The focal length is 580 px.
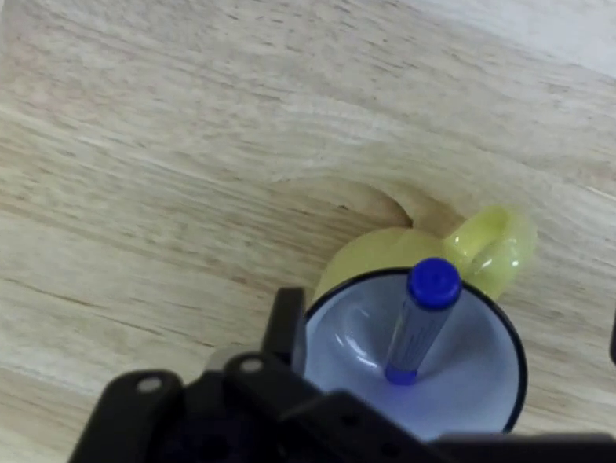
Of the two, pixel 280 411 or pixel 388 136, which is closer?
pixel 280 411

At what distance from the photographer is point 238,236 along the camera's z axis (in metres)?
0.309

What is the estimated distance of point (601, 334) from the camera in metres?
0.300

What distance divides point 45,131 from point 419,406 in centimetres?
23.3

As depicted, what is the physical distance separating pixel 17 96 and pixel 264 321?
0.169 metres

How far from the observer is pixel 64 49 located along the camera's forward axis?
0.962 ft

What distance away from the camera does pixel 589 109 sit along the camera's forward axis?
0.271m

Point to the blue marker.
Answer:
(417,332)

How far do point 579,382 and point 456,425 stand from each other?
103 mm

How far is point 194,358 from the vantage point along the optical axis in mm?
331

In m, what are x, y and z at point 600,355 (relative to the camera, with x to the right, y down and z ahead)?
(0.161, 0.068, 0.303)

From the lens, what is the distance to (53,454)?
358 millimetres

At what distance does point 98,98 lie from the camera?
0.298 meters

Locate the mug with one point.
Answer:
(368, 253)

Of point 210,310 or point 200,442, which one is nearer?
point 200,442

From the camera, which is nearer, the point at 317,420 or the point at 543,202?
the point at 317,420

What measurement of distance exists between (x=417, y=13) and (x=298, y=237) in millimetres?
125

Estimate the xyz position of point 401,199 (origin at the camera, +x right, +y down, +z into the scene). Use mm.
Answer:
(48, -17, 293)

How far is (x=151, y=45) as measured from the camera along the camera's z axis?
0.945 ft
